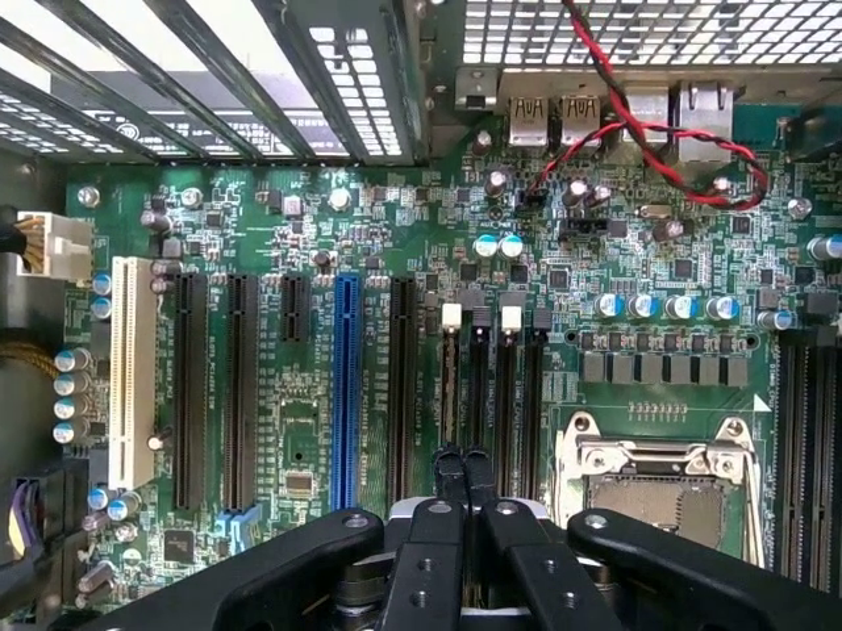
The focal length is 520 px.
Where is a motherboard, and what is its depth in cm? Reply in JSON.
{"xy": [299, 329], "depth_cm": 19.0}
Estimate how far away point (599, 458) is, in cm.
18.9
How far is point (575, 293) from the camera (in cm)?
19.3
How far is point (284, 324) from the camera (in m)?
0.19
